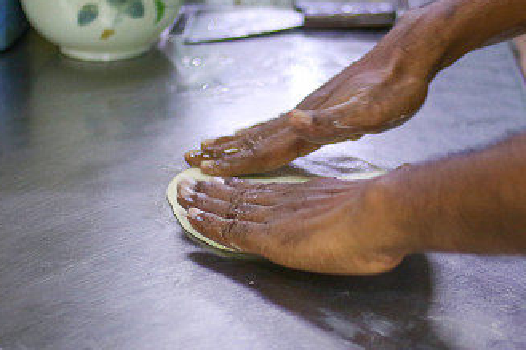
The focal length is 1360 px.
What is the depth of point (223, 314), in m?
1.02
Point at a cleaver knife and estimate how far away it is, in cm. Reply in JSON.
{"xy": [285, 19], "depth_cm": 150.9}
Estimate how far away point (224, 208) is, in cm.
109.4
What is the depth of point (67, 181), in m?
1.18
